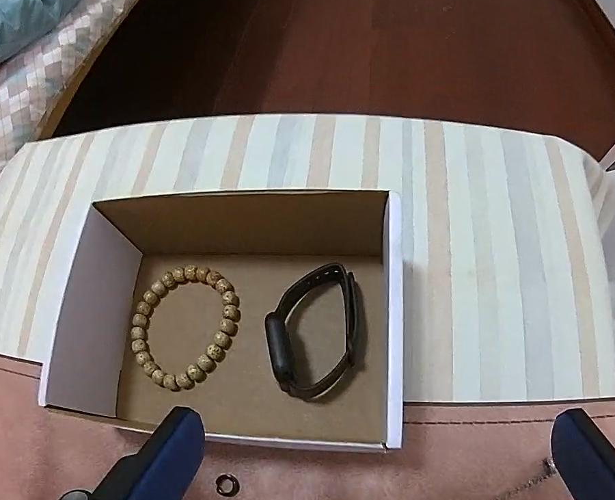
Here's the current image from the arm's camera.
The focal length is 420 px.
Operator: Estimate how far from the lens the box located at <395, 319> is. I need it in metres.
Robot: approx. 0.172 m
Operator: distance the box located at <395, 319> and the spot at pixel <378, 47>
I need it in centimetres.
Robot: approx. 104.3 cm
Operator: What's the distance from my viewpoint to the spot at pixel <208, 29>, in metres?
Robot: approx. 1.178 m
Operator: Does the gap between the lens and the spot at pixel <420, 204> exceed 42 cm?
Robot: no
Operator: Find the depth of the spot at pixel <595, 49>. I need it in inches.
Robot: approx. 38.9 in
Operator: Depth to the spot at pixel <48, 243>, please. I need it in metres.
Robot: approx. 0.317 m
